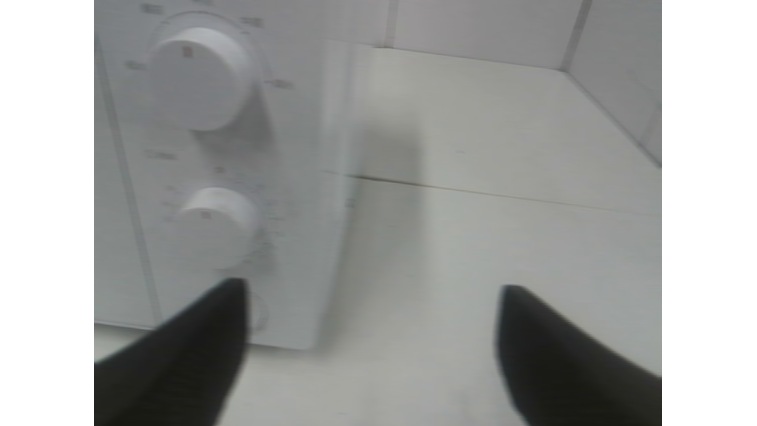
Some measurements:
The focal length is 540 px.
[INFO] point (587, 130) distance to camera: 23.4 in
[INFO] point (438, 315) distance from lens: 13.0 in
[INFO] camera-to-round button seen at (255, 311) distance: 10.6 in
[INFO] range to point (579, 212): 17.4 in
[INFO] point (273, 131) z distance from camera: 8.2 in
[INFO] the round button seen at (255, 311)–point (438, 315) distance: 4.6 in
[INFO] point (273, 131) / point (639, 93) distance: 22.1 in
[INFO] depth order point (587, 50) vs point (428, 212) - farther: point (587, 50)
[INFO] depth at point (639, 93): 25.1 in
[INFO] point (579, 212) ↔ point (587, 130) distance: 7.5 in
